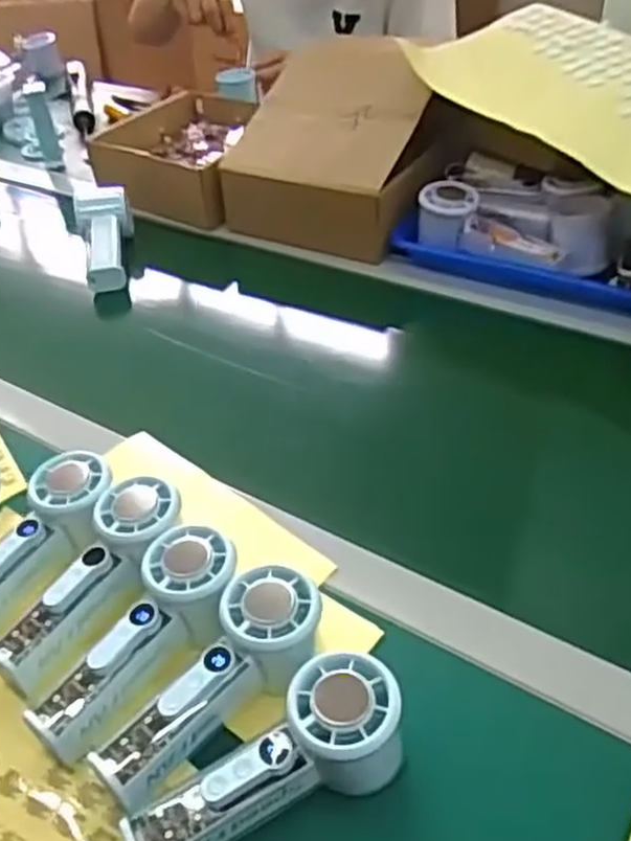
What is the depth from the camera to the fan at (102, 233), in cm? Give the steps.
Edge pixels: (95, 185), (115, 292)
Actual span parallel to the image plane: about 11.9 cm
Span in the image = sqrt((115 - 95)^2 + (292 - 185)^2) = 109 px
Focal length: about 790 px
Distance = focal length * actual span / span in the image = 790 * 11.9 / 109 = 86.2 cm
